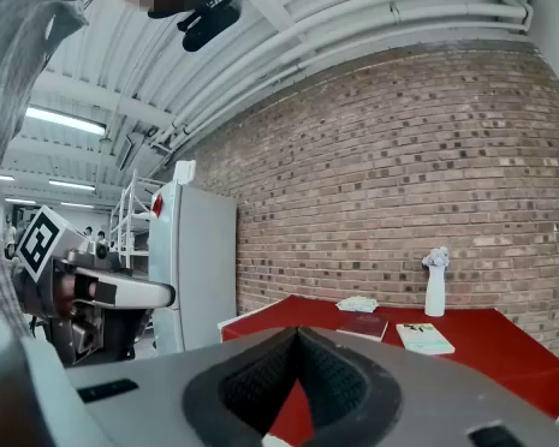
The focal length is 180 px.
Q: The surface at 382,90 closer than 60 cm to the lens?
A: No.
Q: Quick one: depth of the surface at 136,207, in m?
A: Looks like 2.309 m.
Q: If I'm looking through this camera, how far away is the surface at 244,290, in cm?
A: Around 147.3 cm.
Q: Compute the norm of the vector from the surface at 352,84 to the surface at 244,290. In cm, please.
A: Just about 181.5 cm.
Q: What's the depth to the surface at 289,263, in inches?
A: Depth: 48.8 in.
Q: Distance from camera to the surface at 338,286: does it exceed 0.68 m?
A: Yes.
